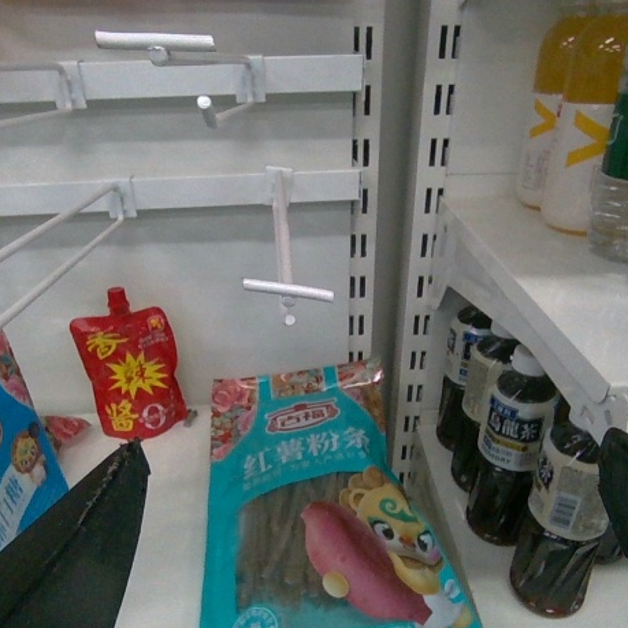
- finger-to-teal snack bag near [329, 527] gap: 35.6 centimeters
